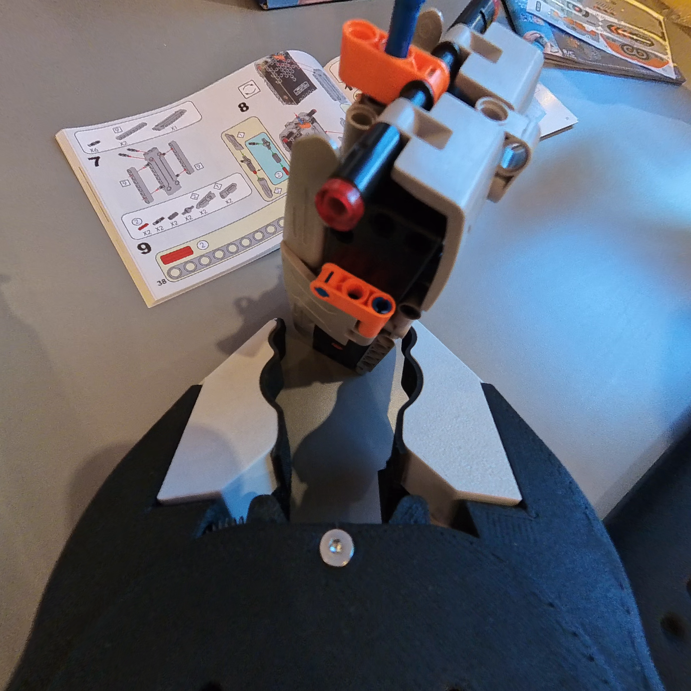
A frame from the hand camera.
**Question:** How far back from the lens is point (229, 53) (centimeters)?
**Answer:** 21.3 centimeters

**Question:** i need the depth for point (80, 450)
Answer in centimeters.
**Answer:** 12.4 centimeters

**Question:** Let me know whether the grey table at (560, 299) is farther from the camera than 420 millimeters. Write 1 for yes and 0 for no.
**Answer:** 0

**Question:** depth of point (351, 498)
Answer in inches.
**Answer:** 5.3 inches

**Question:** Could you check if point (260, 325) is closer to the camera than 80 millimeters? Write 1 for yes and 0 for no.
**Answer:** 0

